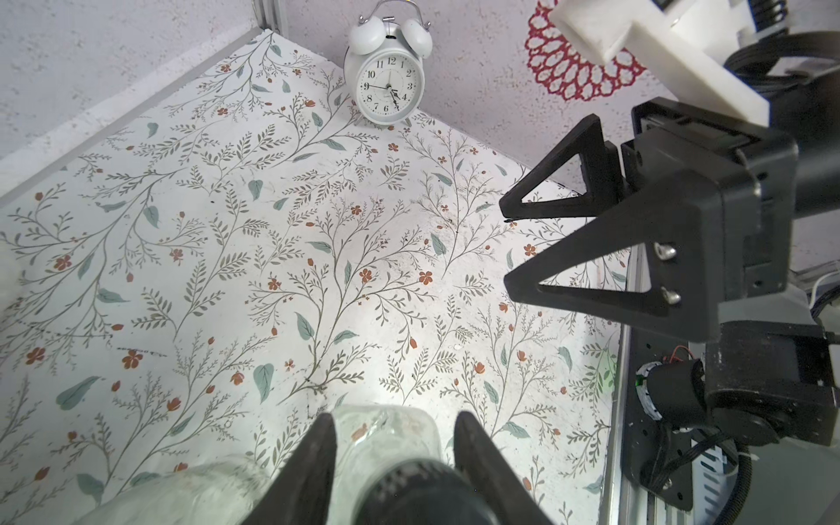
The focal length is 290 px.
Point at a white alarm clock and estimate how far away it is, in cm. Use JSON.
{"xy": [389, 48], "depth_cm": 37.1}
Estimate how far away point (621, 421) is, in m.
0.333
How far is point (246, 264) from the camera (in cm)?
33.2
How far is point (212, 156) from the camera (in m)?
0.386
